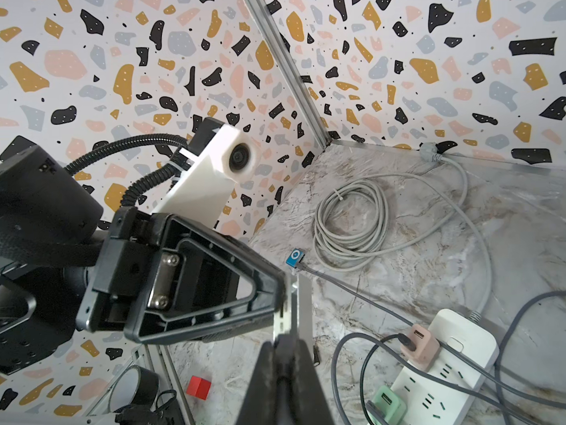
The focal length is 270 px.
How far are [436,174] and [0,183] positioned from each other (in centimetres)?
64.9

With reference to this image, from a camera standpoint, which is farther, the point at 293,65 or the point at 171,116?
the point at 293,65

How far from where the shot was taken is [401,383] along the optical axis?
14.61 inches

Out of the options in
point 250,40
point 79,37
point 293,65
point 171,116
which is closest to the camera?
point 79,37

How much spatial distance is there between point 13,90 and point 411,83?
0.759 meters

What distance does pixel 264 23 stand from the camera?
0.668m

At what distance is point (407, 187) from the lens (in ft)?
1.944

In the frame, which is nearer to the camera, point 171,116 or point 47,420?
point 47,420

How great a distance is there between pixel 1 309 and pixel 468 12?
63.0 cm

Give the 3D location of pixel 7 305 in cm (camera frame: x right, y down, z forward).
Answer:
(-19.9, 6.2, 19.8)

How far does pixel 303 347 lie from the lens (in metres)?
0.090

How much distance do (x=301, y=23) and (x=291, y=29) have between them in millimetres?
37

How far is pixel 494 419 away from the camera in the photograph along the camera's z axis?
327 millimetres

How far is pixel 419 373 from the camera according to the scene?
1.182 ft

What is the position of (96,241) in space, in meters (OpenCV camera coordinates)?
(-0.132, 0.019, 0.193)

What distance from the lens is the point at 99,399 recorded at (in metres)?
0.701

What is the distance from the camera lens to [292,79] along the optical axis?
0.759 m

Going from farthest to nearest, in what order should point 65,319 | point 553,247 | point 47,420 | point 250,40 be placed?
point 250,40
point 553,247
point 47,420
point 65,319

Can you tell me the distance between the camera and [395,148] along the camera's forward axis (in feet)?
2.323

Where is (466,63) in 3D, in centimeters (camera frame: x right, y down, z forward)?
(31.4, -23.9, 45.1)

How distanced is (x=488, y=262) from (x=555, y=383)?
149 millimetres

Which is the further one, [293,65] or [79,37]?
[293,65]

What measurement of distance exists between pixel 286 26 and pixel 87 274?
676mm
